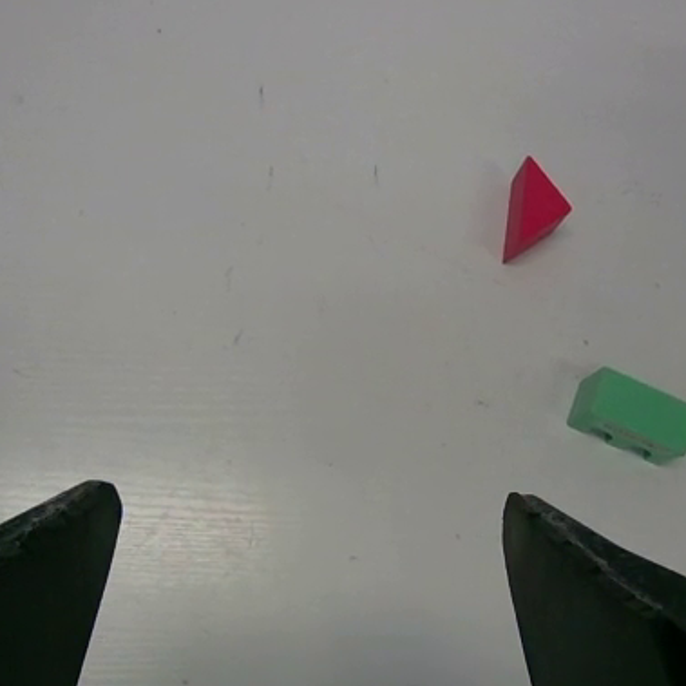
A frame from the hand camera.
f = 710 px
the notched green block at (621, 409) fingertip range: 0.28 meters
